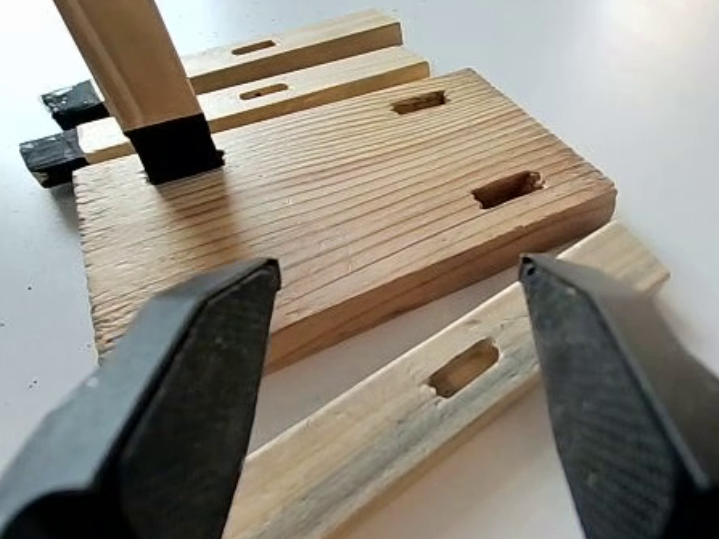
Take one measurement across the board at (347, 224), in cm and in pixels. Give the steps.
Actual size ≈ 20.8 cm
Opposite edges: (91, 291), (589, 162)
Size in pixels = √((589 - 91)² + (291 - 162)²) = 514 px
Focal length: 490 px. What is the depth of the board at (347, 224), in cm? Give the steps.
Distance = focal length · actual size / size in pixels = 490 · 20.8 / 514 = 19.8 cm
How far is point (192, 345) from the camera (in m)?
0.068
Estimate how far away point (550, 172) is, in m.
0.218
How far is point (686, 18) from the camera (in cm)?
41.8
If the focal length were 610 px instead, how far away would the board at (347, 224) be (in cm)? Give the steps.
Distance = focal length · actual size / size in pixels = 610 · 20.8 / 514 = 24.7 cm
